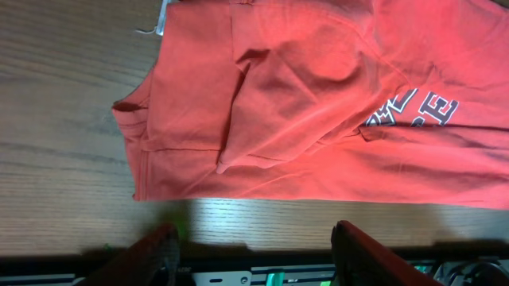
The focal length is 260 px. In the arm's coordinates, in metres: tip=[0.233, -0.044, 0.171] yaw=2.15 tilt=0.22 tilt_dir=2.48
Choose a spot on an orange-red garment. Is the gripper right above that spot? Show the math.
Orange-red garment: at (324, 99)
Where the gripper would land: (217, 111)
Offset right in the image ≈ 0.109 m
Offset up in the image ≈ 0.010 m
Image right, in the arm's axes = (cos(yaw), sin(yaw)) = (cos(2.15), sin(2.15)) = (-0.547, 0.837)
Image up, in the arm's axes = (-sin(yaw), cos(yaw)) = (-0.837, -0.547)
Move = offset right × image right + offset up × image up = 0.109 × (-0.547, 0.837) + 0.010 × (-0.837, -0.547) = (-0.068, 0.086) m
New position = tip + move = (0.233, -0.044) + (-0.068, 0.086) = (0.165, 0.042) m
Length of the move = √((-0.068)² + 0.086²) = 0.110 m
Lined up (within 0.02 m)? 0.110 ≥ 0.02, so no
